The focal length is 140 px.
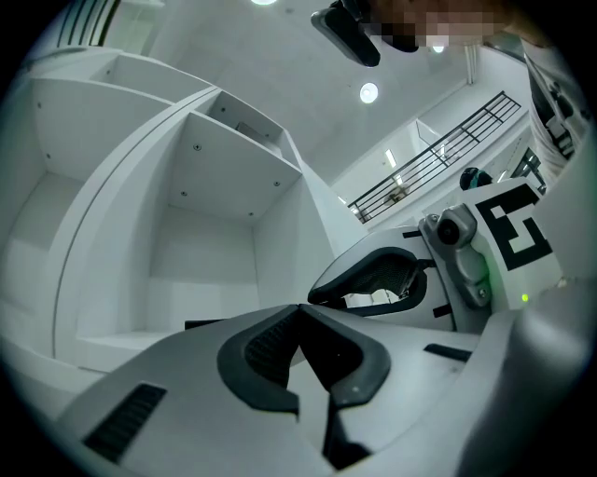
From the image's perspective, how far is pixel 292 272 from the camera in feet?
0.92

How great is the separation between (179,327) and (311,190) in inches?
15.32

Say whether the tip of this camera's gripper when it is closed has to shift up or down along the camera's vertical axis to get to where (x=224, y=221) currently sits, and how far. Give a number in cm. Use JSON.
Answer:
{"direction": "up", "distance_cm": 9.8}

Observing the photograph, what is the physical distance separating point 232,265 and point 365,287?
323 mm

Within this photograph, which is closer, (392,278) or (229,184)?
(392,278)

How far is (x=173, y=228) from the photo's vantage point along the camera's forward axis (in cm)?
26.8

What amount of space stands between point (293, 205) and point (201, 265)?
0.843ft

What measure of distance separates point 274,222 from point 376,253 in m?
0.29

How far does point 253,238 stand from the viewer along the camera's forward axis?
42.8 centimetres

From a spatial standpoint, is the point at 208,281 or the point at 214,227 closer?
the point at 208,281

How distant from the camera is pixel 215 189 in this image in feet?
0.90

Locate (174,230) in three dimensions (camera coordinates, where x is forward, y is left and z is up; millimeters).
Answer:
(270, 295, 17)

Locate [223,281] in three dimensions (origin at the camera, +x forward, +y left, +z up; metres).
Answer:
(0.305, 0.182, -0.106)

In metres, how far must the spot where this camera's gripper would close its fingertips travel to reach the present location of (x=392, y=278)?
0.09

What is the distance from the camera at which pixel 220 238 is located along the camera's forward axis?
35.3 cm

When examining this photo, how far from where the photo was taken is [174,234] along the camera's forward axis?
26.7 cm

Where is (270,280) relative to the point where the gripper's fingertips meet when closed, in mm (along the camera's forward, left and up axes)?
(218, 79, -52)

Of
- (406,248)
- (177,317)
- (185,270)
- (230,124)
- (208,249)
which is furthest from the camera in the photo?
(230,124)

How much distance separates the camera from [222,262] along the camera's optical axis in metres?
0.33

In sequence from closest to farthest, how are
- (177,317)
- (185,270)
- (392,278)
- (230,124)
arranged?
(392,278) → (177,317) → (185,270) → (230,124)

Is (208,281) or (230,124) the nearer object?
(208,281)

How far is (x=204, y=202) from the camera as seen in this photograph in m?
0.29

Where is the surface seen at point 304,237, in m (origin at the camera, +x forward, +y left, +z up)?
(0.276, -0.010, 0.001)

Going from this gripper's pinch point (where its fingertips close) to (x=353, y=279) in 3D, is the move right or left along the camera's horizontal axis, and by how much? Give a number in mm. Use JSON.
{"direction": "right", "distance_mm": 37}

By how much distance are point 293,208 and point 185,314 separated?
0.32 m

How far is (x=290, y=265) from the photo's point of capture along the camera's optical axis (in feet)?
0.95

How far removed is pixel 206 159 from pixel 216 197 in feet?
0.31
